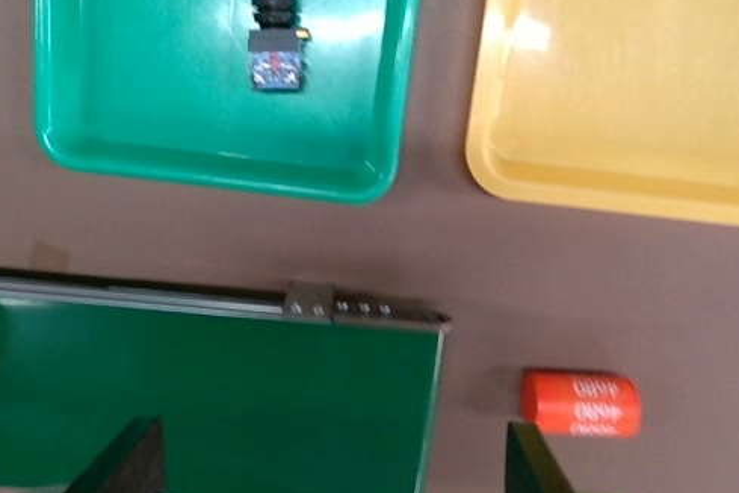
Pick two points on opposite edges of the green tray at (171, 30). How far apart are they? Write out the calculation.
Physical size ≈ 25.2 cm
Opposite edges: (35, 30), (413, 30)
Size in pixels = 413 − 35 = 378 px
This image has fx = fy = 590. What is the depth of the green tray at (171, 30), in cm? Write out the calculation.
Depth = focal length × physical size / size in pixels = 590 × 25.2 / 378 = 39.3 cm
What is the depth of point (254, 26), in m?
0.410
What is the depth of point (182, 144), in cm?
42.9
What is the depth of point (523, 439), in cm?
13.5
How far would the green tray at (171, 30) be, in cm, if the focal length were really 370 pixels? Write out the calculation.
Depth = focal length × physical size / size in pixels = 370 × 25.2 / 378 = 24.7 cm
